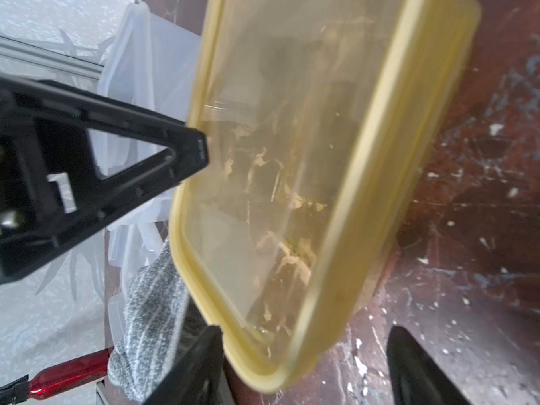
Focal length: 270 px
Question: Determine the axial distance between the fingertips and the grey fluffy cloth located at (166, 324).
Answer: 68 millimetres

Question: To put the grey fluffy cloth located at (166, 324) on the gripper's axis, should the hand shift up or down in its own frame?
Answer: Down

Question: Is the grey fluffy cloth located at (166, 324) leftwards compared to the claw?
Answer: Yes

